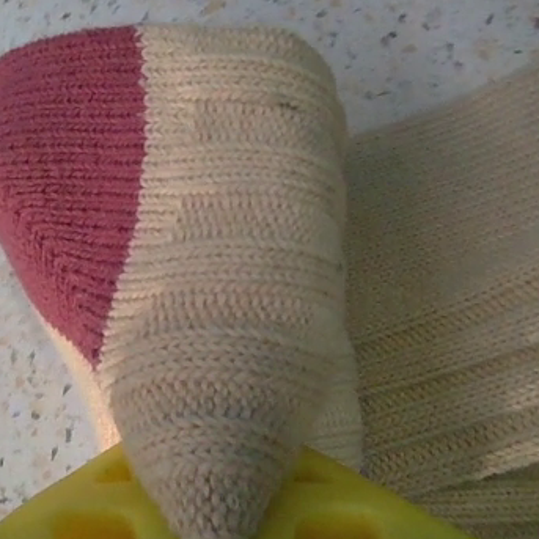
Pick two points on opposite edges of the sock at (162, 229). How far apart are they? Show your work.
Physical size ≈ 6.5 cm
Edge pixels: (152, 27), (179, 537)
Size in the image = √((179 - 152)² + (537 - 27)²) = 511 px
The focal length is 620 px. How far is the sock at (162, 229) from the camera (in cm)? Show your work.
Distance = focal length × physical size / size in the image = 620 × 6.5 / 511 = 7.9 cm
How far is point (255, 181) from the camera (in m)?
0.081
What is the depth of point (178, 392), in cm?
7.2
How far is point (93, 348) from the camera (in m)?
0.081
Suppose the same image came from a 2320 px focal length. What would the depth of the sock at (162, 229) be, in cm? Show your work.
Distance = focal length × physical size / size in the image = 2320 × 6.5 / 511 = 29.5 cm
